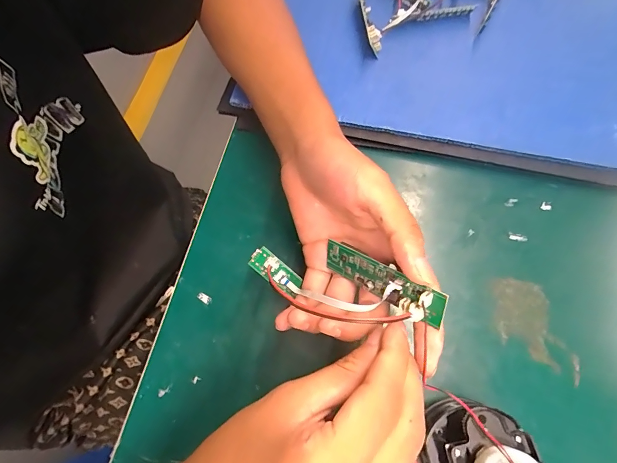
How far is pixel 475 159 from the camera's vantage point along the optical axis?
0.301m

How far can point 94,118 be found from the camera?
0.899 feet

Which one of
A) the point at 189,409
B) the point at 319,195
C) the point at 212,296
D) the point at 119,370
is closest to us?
the point at 319,195

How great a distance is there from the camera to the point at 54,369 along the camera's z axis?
32.3 centimetres

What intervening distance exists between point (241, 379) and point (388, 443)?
0.140 meters

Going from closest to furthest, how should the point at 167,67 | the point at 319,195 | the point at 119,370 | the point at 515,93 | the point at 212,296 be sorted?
the point at 319,195
the point at 212,296
the point at 515,93
the point at 119,370
the point at 167,67

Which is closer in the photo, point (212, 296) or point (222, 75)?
point (212, 296)

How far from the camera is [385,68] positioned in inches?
13.23

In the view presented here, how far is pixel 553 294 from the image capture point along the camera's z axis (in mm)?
264

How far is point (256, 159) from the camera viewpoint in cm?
31.4

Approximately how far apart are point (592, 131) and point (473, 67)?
11.3 centimetres

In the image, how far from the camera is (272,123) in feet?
0.861

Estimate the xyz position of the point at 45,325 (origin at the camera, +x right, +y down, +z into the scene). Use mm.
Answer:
(-218, 78, 290)

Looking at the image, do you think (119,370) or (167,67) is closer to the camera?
(119,370)

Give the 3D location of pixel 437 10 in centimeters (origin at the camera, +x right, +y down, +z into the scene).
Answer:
(12.3, -21.1, 33.4)

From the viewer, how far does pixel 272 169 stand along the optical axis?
0.304 meters

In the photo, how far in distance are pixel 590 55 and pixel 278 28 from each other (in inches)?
10.77

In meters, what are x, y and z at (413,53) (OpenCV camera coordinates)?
(0.101, -0.171, 0.337)

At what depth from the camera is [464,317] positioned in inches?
10.31

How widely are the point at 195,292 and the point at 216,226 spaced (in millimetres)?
59

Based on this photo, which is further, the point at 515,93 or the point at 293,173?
the point at 515,93

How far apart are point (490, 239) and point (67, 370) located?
40.9 centimetres

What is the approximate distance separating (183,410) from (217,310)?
0.072 metres
